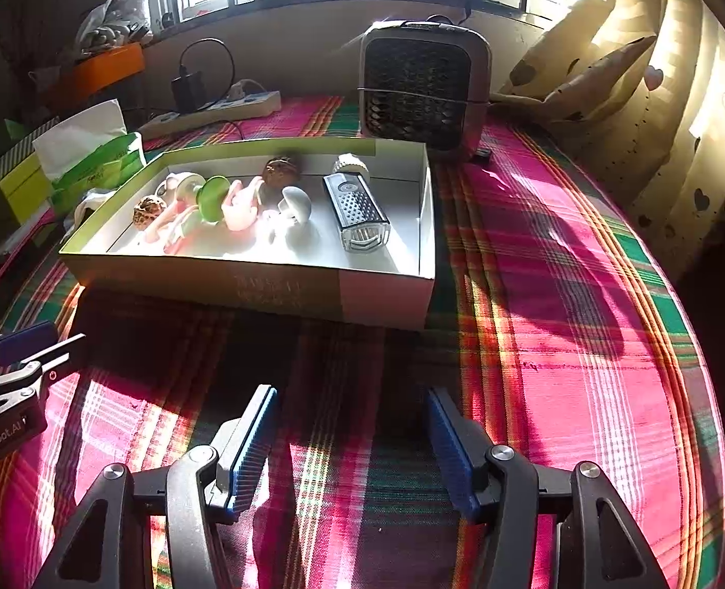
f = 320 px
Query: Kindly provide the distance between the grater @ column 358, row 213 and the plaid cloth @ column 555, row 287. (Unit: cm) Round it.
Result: 13 cm
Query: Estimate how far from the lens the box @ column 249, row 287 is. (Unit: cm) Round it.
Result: 13 cm
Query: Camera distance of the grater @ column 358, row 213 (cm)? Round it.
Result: 17 cm
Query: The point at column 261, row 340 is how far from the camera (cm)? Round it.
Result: 14 cm
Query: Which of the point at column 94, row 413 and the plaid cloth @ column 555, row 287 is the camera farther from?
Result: the plaid cloth @ column 555, row 287
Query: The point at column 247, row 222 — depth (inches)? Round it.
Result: 8 in
